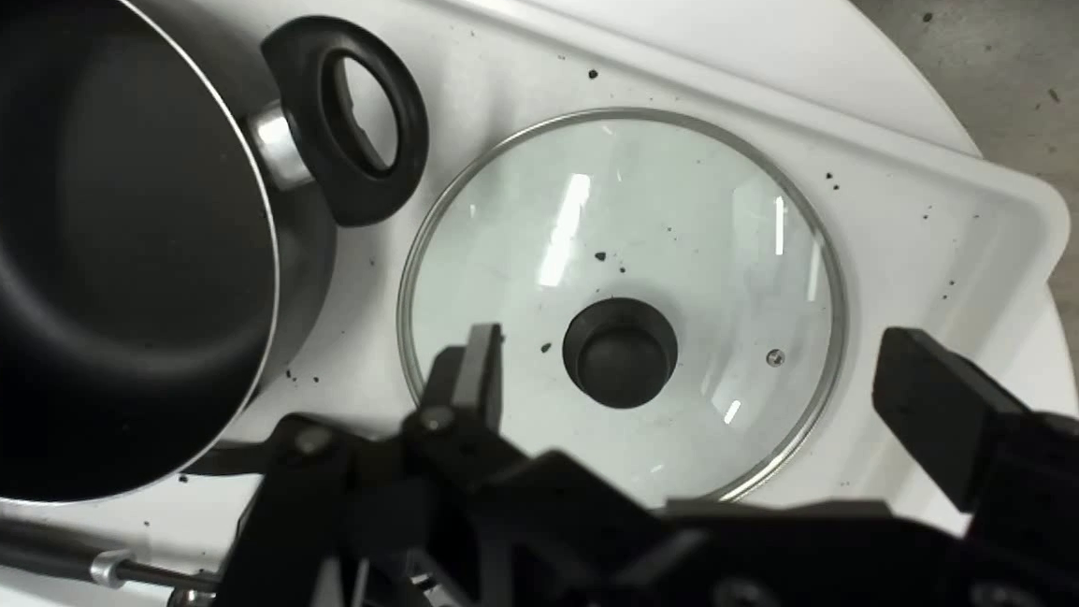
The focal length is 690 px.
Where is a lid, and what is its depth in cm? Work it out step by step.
Location: (654, 246)
Edge pixels: (436, 203), (835, 384)
Span in pixels = sqrt((835 - 436)^2 + (384 - 203)^2) = 438 px
True span ≈ 24.7 cm
Distance from the camera = focal length * true span / span in pixels = 690 * 24.7 / 438 = 38.9 cm
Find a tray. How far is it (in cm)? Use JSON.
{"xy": [1034, 204], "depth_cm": 33.2}
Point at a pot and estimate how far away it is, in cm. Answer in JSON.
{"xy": [117, 234], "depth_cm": 39.2}
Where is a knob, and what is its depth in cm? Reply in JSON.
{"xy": [619, 360], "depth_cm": 34.7}
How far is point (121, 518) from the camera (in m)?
0.444
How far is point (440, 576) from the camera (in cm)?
11.1
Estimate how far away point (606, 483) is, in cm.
9.3
